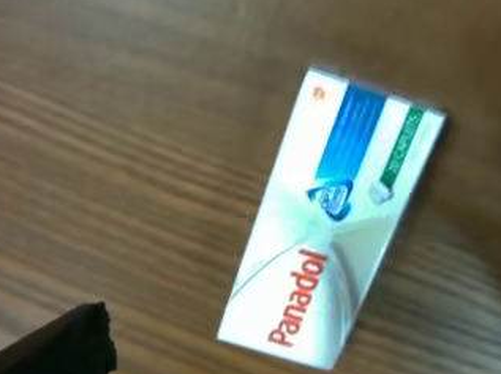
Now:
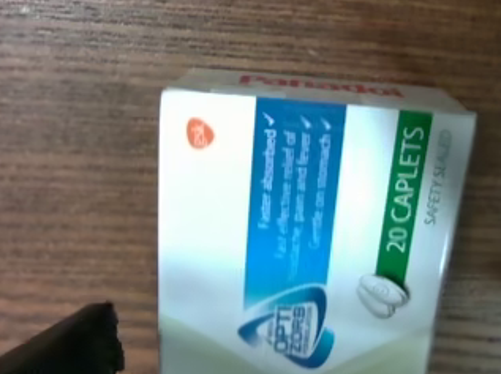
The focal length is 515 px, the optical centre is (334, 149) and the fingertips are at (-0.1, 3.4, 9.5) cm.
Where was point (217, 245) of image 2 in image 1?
[309, 147]
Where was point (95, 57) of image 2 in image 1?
[268, 44]
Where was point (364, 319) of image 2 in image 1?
[367, 202]
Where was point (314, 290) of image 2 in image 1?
[348, 181]
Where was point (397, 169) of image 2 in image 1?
[402, 133]
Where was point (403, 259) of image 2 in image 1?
[394, 177]
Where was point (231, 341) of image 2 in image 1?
[301, 196]
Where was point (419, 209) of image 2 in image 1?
[407, 154]
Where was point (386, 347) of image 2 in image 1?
[374, 219]
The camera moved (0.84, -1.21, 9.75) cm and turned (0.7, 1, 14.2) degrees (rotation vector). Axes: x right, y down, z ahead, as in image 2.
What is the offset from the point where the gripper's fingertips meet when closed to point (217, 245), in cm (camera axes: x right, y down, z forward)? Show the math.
In image 1: (309, 147)
Lens distortion: small
Corrected for the turn = (309, 147) rotated by (-0.7, -1, -14.2) degrees = (301, 161)
Parallax in x = 301 − 217 = 84 px
Pixels from centre = 301 − 334 = -33 px
Depth = (focal length × move right − pixels from centre × move ahead) / parallax = (515 × 0.84 − (-33) × 9.75) / 84 = (432.6 − (-321.75)) / 84 = 754.35 / 84 = 9.0 cm
Right of the camera = (x − centre x) × depth / focal length = (217 − 334) × 9.0 / 515 = -2.0 cm
Down from the camera = (y − centre y) × depth / focal length = (245 − 149) × 9.0 / 515 = 1.7 cm
From the fingertips = (right, down, depth) − fingertips = (-2.0, 1.7, 9.0) − (-0.1, 3.4, 9.5) = (-1.9, -1.7, -0.5) cm
Between the fingers? maybe
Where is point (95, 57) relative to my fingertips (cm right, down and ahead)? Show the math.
In image 1: (268, 44)
Lens distortion: small
Corrected for the turn = (268, 44) rotated by (-0.7, -1, -14.2) degrees = (236, 71)
Parallax in x = 236 − 95 = 141 px
Pixels from centre = 236 − 334 = -98 px
Depth = (focal length × move right − pixels from centre × move ahead) / parallax = (515 × 0.84 − (-98) × 9.75) / 141 = (432.6 − (-955.5)) / 141 = 1388.1 / 141 = 9.8 cm
Right of the camera = (x − centre x) × depth / focal length = (95 − 334) × 9.8 / 515 = -4.5 cm
Down from the camera = (y − centre y) × depth / focal length = (57 − 149) × 9.8 / 515 = -1.8 cm
From the fingertips = (right, down, depth) − fingertips = (-4.5, -1.8, 9.8) − (-0.1, 3.4, 9.5) = (-4.4, -5.2, 0.3) cm
Between the fingers? no
